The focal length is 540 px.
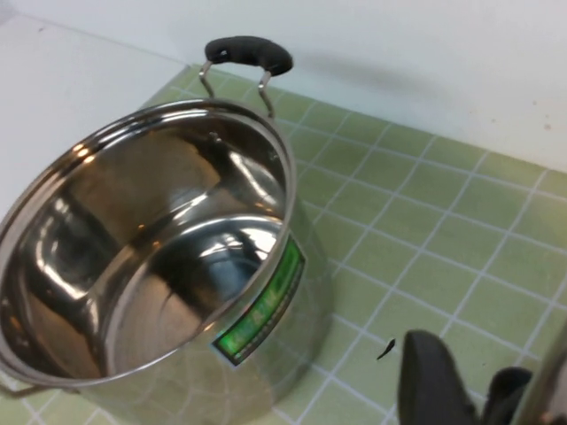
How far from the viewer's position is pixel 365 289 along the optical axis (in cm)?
41.4

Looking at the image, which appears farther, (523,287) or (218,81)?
(218,81)

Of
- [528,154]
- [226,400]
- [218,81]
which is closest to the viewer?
[226,400]

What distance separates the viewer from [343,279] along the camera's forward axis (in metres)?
0.425

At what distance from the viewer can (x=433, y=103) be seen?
45.2cm

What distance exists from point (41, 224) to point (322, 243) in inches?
8.80

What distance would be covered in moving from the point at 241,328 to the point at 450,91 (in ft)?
0.850

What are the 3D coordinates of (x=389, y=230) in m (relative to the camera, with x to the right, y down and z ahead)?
(0.089, 0.005, 0.443)

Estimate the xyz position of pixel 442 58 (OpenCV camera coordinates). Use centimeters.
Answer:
(12.0, -12.4, 40.6)

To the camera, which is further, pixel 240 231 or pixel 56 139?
pixel 56 139

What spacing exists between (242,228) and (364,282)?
0.117 m

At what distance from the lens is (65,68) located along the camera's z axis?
2.538 ft

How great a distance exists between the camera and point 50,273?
42.2 cm

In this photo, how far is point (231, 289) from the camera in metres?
0.442

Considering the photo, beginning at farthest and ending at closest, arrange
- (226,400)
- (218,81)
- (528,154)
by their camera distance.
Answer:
(218,81), (528,154), (226,400)

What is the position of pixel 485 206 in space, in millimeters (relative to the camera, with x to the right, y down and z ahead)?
(161, -14, 426)

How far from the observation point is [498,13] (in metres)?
0.349

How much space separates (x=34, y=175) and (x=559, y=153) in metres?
0.542

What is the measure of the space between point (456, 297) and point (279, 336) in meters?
0.140

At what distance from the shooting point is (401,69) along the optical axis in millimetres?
442

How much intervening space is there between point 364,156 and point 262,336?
0.246 meters

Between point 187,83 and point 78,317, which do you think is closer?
point 78,317

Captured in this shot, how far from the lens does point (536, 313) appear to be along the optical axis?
14.21 inches
